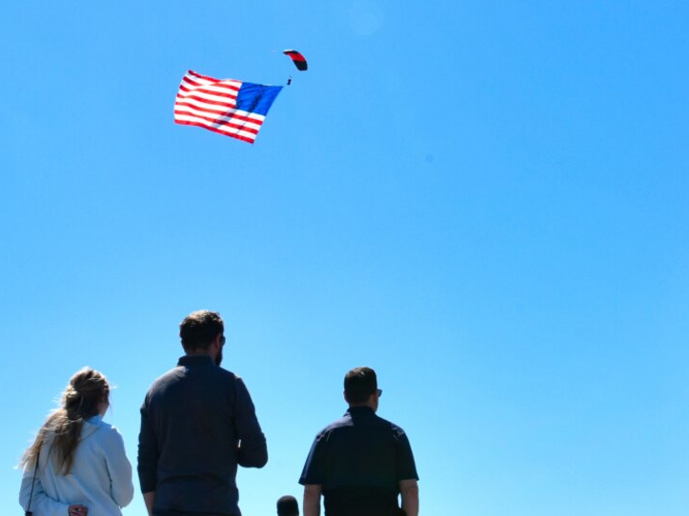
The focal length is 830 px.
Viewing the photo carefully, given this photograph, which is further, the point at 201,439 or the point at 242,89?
the point at 242,89

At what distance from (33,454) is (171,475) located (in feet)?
3.70

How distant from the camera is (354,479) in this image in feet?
19.8

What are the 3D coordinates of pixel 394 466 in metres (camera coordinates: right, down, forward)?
(0.36, 1.52, 6.07)

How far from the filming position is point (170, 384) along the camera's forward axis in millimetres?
5592

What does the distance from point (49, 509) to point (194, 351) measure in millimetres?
1427

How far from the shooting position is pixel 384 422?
626 cm

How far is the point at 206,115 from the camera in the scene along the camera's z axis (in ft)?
47.8

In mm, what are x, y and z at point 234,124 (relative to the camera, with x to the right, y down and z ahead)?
(-1924, -2351, 14672)

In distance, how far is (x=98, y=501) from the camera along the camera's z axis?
563 centimetres

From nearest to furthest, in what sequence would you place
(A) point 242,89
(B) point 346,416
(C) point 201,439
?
(C) point 201,439, (B) point 346,416, (A) point 242,89

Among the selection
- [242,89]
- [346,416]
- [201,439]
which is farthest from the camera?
[242,89]

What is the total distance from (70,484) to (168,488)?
81 centimetres

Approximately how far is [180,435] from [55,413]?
1.07 metres

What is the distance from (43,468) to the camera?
577 centimetres

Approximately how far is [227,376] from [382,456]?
1335 mm

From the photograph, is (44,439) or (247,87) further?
(247,87)

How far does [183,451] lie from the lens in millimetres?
5376

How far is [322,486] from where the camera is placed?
20.4 feet

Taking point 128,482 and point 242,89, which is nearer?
point 128,482

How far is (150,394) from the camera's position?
5.73 m

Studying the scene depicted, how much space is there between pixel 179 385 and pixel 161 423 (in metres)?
0.28

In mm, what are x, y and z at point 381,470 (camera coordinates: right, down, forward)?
(268, 1538, 6025)
